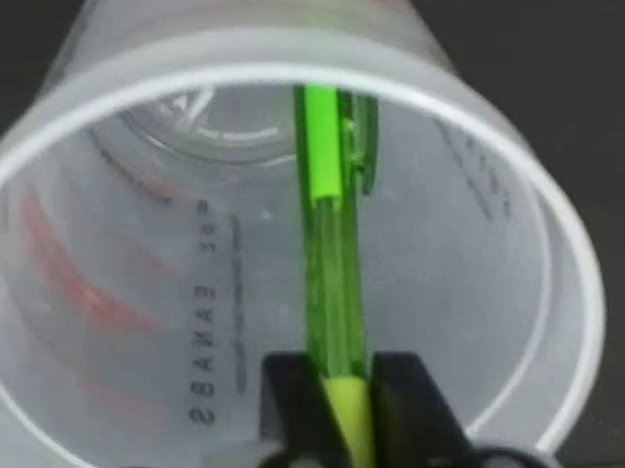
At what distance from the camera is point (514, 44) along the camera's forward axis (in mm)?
244

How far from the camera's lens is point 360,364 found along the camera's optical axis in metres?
0.17

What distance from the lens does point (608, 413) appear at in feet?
1.02

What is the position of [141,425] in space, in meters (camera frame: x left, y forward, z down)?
(0.028, 0.173, 0.032)

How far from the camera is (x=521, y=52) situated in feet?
0.80

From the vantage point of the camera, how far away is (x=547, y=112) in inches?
10.00

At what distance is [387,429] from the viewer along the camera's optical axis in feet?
0.52

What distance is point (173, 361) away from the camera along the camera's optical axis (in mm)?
188

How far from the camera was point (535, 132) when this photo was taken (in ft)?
0.84

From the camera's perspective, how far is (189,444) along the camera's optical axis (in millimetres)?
176
